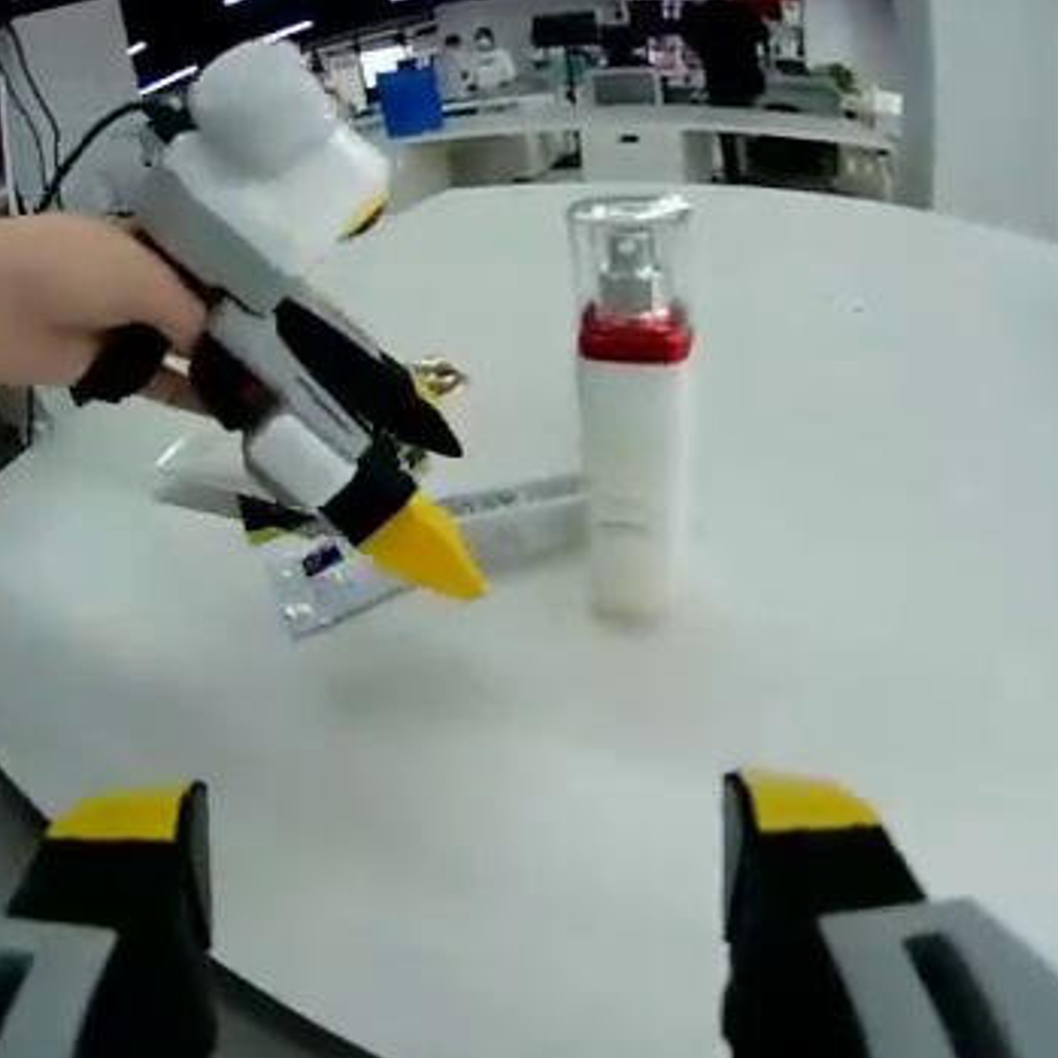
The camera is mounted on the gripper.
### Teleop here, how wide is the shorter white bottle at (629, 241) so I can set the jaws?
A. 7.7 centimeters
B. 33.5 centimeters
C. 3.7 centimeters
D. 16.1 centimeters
C.

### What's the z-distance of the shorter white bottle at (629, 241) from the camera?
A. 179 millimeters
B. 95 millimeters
A.

